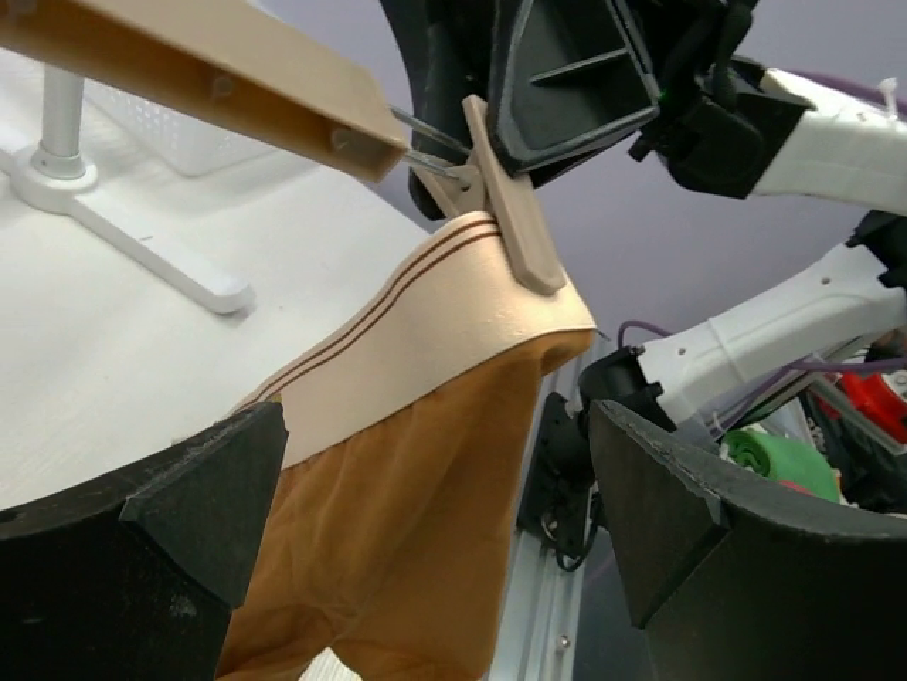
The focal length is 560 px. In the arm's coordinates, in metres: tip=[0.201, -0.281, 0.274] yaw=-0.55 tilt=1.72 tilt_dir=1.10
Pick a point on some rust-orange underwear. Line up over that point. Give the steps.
Rust-orange underwear: pixel (410, 569)
Going straight down, the gripper lands at: (435, 408)
Gap right in the image ≈ 0.020 m (measured parallel to the ground, though from here the point appears left of the landing spot)
Gap up in the image ≈ -0.017 m
Image right, in the arm's axes = (cos(yaw), sin(yaw)) = (cos(-0.55), sin(-0.55)) = (0.853, -0.523)
Image up, in the arm's axes = (-sin(yaw), cos(yaw)) = (0.523, 0.853)
Move = gap right × image right + gap up × image up = 0.020 × (0.853, -0.523) + (-0.017) × (0.523, 0.853) = (0.008, -0.025) m
New position = tip + move = (0.201, -0.281) + (0.008, -0.025) = (0.209, -0.306) m
Distance to move = √(0.008² + (-0.025)²) = 0.026 m
Lined up before moving (within 0.02 m)? 0.026 ≥ 0.02, so no
